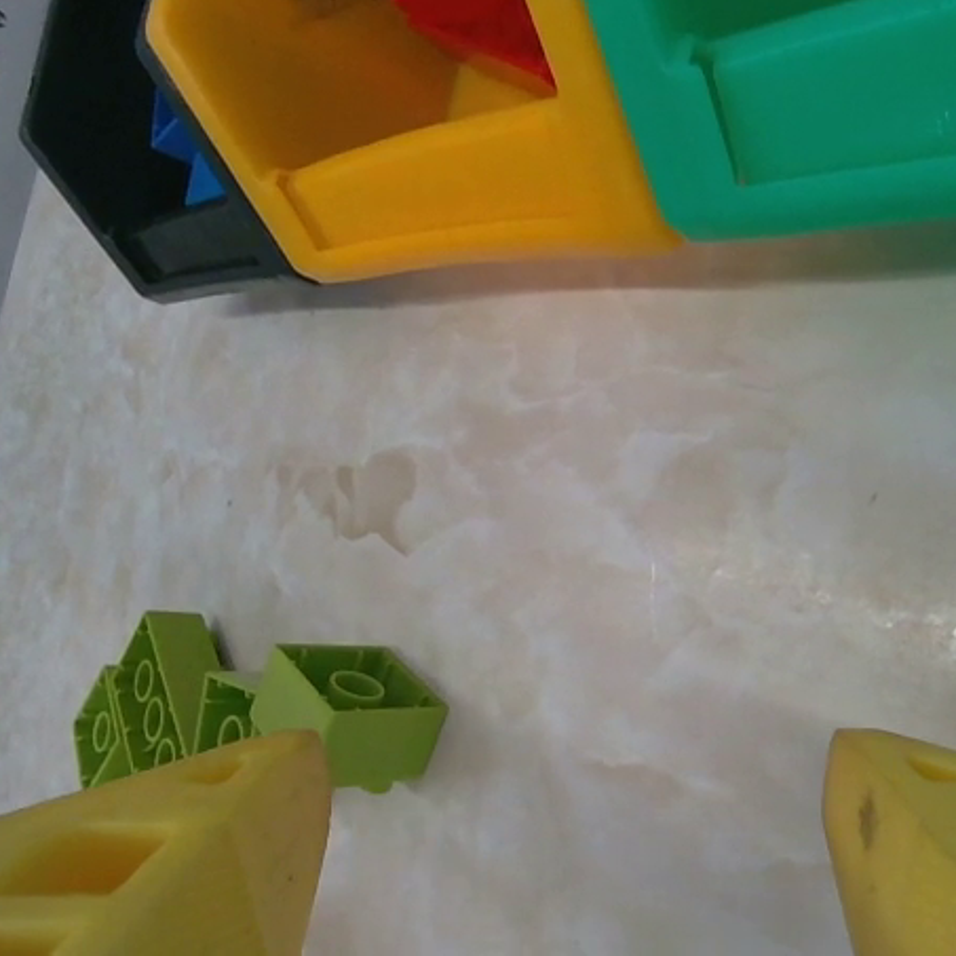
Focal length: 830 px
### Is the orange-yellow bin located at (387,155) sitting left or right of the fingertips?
Left.

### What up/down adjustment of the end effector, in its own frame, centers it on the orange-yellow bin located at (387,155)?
Up 54 millimetres.

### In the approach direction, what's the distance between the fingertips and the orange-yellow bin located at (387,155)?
113 millimetres.

